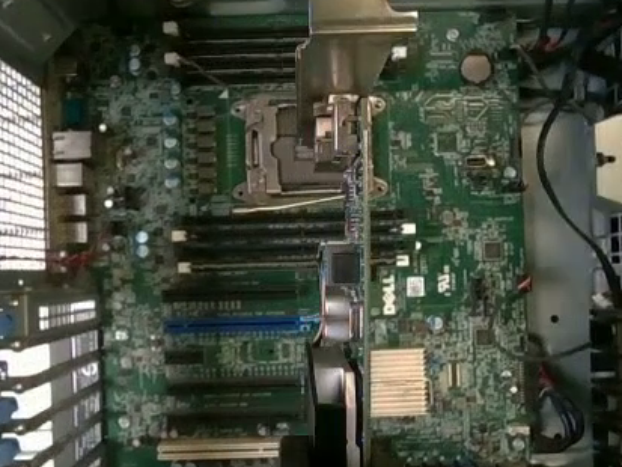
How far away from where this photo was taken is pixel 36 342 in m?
0.293

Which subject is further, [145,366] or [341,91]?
[145,366]

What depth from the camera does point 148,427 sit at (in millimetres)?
385

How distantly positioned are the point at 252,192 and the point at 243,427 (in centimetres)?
15.5

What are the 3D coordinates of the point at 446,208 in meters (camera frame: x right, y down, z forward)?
(0.090, -0.016, 0.401)

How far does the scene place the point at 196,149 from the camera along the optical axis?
1.304 feet

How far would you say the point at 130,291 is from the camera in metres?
0.391

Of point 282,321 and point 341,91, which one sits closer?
point 341,91

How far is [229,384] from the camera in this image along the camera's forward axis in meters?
0.385

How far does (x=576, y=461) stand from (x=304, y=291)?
0.215 meters

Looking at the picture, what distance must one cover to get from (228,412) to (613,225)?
0.289 metres

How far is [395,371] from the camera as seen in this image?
38.8cm

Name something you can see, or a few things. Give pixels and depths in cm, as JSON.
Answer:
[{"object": "gpu", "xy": [338, 357], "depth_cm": 16.6}]

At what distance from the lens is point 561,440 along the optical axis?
38.7 centimetres

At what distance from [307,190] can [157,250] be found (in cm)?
10.7

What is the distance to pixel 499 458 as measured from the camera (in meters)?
0.392

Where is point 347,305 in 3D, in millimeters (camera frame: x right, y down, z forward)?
(10, 21, 170)
